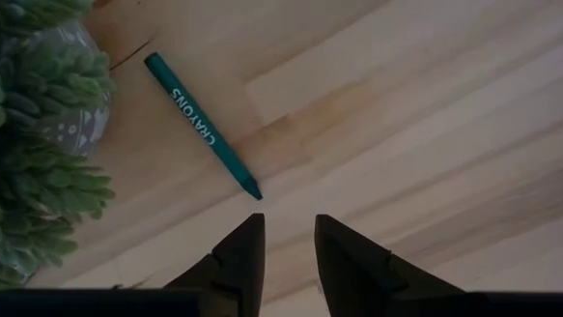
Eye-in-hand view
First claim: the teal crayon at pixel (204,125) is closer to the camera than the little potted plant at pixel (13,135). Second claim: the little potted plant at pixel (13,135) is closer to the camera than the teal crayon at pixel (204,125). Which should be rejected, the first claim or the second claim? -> the first claim
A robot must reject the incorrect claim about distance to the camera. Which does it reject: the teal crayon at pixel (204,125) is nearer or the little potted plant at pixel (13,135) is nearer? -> the teal crayon is nearer
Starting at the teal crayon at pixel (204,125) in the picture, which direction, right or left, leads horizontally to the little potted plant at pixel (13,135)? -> left
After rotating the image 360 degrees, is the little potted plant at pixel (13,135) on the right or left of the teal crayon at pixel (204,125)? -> left
